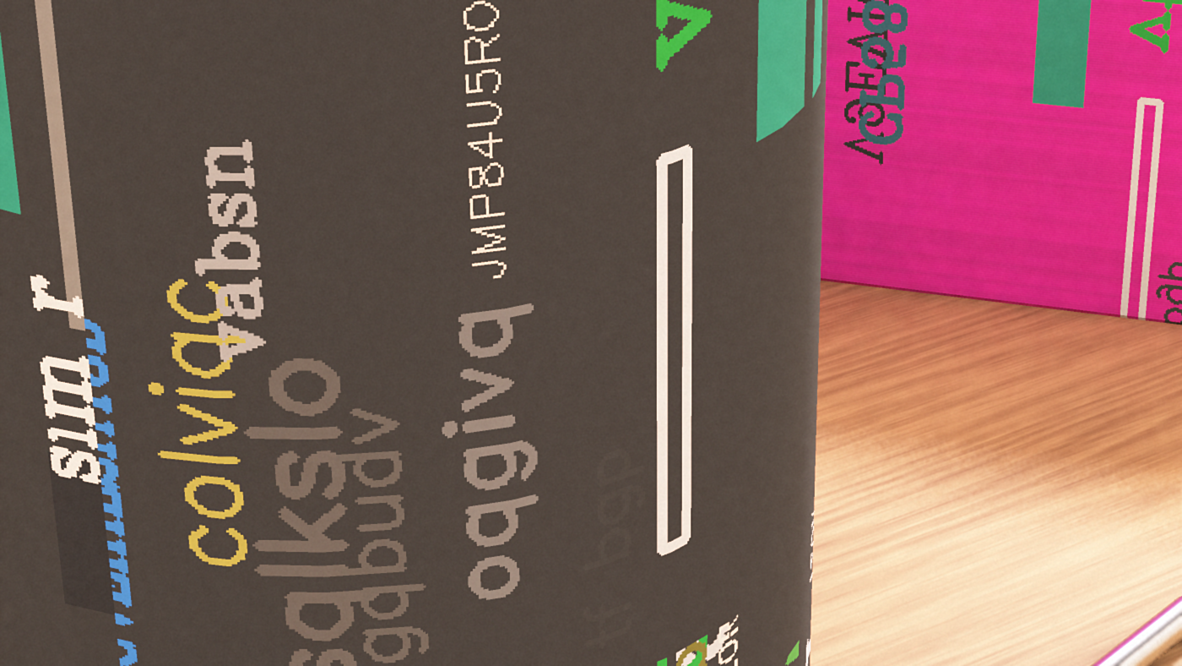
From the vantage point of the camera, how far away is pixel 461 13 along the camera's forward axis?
185mm

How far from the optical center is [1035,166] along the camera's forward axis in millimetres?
420

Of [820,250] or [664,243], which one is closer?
[664,243]

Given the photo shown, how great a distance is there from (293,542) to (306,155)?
3.3cm

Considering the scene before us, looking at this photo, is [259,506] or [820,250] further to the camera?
[820,250]

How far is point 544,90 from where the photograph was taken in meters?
0.190

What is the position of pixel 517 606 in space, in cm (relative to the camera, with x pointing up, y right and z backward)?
(-2.2, -0.6, -20.7)

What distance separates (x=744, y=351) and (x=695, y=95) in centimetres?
2.5

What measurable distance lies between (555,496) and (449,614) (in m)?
0.013

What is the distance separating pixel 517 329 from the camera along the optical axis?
7.76 inches

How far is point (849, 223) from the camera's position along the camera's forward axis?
17.13 inches

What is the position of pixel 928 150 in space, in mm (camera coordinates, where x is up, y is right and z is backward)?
(30, 57, -425)

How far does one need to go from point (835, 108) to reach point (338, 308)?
0.245 m

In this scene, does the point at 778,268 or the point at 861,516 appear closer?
the point at 778,268

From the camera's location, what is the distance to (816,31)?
0.216 metres

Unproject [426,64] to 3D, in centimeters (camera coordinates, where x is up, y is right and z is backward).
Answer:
(2.0, -1.2, -18.6)

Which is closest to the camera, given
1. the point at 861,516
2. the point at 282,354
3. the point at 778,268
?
the point at 282,354

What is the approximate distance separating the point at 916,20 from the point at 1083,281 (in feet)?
0.171

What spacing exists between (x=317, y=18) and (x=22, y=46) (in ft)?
0.076

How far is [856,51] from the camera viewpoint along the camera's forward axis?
1.385ft

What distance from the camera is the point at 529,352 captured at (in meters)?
0.198

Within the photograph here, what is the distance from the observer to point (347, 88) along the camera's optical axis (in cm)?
18.6

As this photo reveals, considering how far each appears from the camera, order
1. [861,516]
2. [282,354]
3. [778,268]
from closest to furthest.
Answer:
[282,354] < [778,268] < [861,516]
